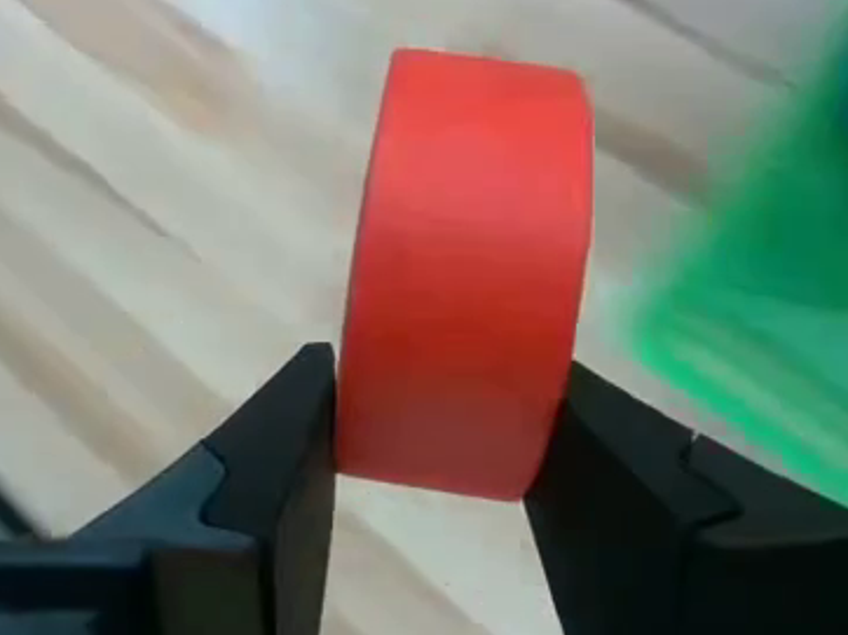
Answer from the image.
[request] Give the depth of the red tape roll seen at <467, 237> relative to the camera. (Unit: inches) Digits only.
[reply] 3.2
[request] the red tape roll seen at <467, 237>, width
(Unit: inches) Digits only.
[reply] 1.0
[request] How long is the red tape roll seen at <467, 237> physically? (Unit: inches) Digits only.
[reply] 2.1
